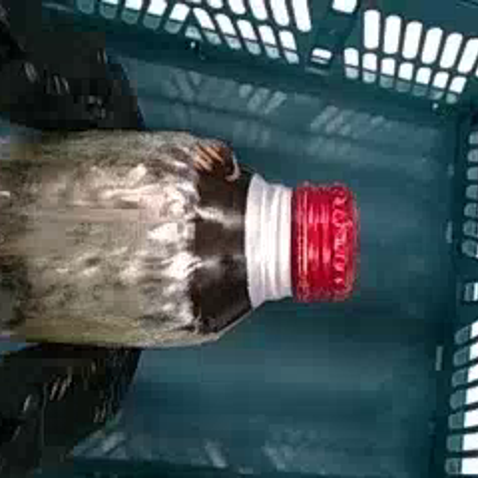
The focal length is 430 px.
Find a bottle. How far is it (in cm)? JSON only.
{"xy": [102, 239], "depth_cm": 12.3}
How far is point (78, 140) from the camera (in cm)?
13.6
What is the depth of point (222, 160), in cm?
13.7
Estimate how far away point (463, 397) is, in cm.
27.6
